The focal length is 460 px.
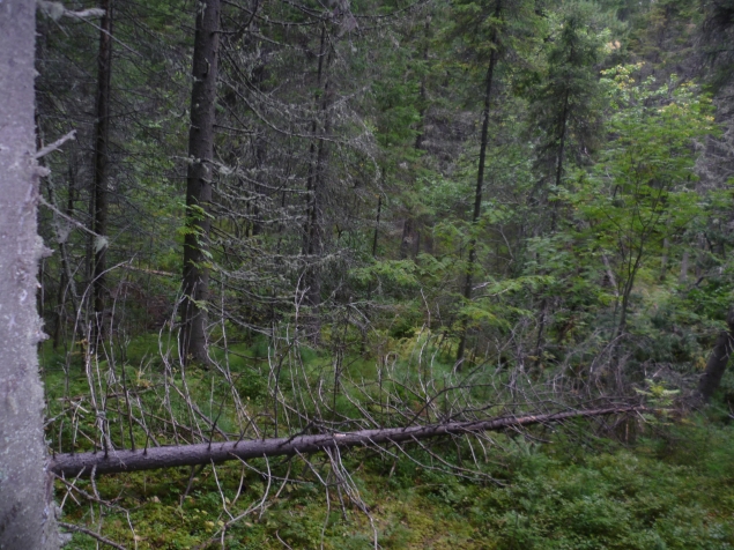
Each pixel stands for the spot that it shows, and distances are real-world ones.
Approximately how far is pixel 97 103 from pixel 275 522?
7294mm

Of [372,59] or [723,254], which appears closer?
[723,254]

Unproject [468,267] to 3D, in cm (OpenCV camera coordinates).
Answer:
(228, -17, 1034)

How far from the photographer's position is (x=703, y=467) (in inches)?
230

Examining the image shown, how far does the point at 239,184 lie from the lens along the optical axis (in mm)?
10414

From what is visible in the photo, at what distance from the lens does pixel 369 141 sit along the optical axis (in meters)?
11.2

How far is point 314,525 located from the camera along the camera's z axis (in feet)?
13.4

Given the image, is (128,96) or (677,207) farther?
(128,96)

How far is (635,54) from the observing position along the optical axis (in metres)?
27.4

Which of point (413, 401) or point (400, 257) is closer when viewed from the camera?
point (413, 401)

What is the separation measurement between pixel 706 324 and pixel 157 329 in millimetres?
12160

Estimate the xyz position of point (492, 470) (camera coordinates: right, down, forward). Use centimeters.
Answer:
(141, 220, 517)

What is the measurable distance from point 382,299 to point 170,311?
5004 millimetres

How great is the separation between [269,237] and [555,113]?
883 cm

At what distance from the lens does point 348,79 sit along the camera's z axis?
1136 cm

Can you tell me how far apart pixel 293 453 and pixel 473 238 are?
7025 millimetres

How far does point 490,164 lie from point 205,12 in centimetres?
1157

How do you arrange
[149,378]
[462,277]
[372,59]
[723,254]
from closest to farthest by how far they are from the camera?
1. [149,378]
2. [723,254]
3. [372,59]
4. [462,277]

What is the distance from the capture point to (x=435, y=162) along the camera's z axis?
17.9 m

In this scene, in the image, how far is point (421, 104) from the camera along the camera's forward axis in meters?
15.3

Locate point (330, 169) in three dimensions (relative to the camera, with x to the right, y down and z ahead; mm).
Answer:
(-917, -2622, 11430)

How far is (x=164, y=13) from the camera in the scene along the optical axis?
8109 millimetres

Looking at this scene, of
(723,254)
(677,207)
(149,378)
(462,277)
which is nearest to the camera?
(149,378)
